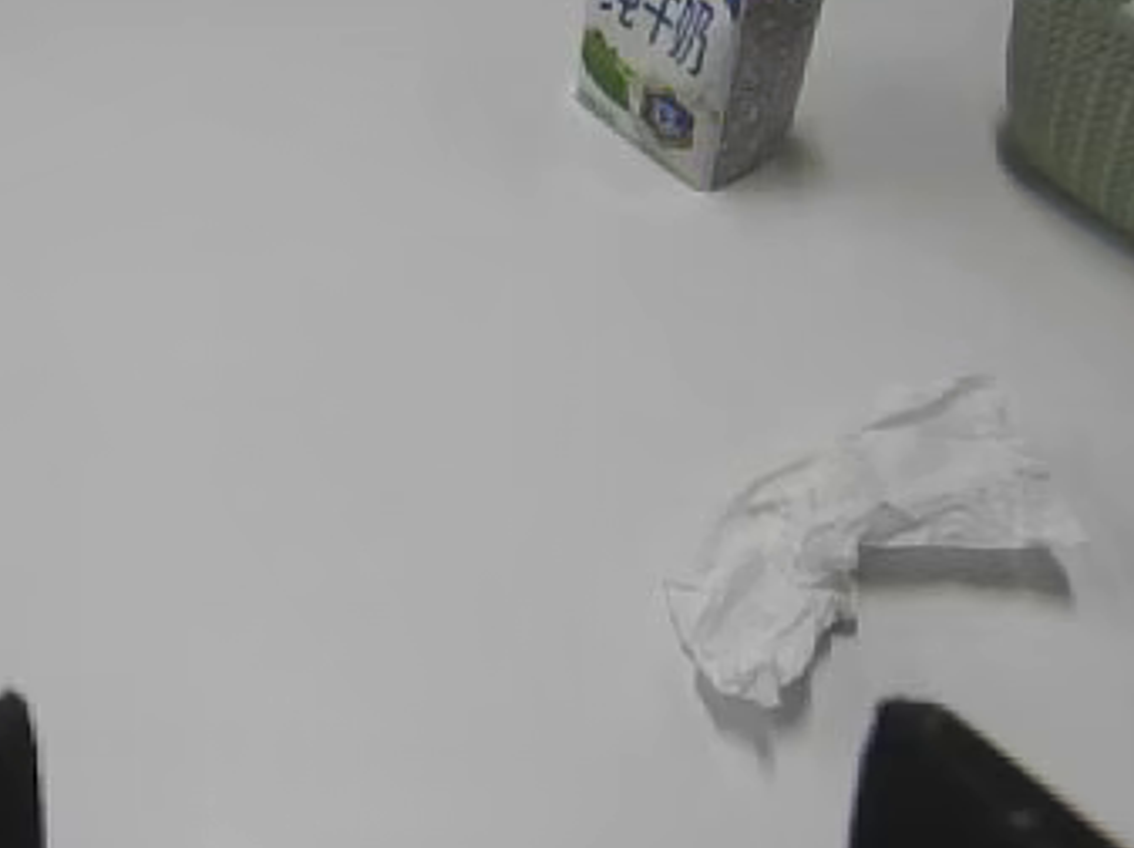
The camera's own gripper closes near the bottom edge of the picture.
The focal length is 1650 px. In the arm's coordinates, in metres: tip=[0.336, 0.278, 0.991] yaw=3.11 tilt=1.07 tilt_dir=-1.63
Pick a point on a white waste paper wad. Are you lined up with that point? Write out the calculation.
White waste paper wad: at (930, 476)
Spot straight below the gripper: below the picture
Error right in the picture: about 0.140 m
Error up in the picture: about 0.211 m
Picture right, in the arm's axes = (cos(yaw), sin(yaw)) = (cos(3.11), sin(3.11)) = (-1.000, 0.032)
Picture up, in the arm's axes = (-sin(yaw), cos(yaw)) = (-0.032, -1.000)
Move = error right * picture right + error up * picture up = 0.140 * (-1.000, 0.032) + 0.211 * (-0.032, -1.000) = (-0.147, -0.207) m
Goal = tip + move = (0.336, 0.278) + (-0.147, -0.207) = (0.189, 0.071) m
Length of the move = sqrt((-0.147)^2 + (-0.207)^2) = 0.254 m
Lined up (within 0.02 m)? 0.254 >= 0.02, so no
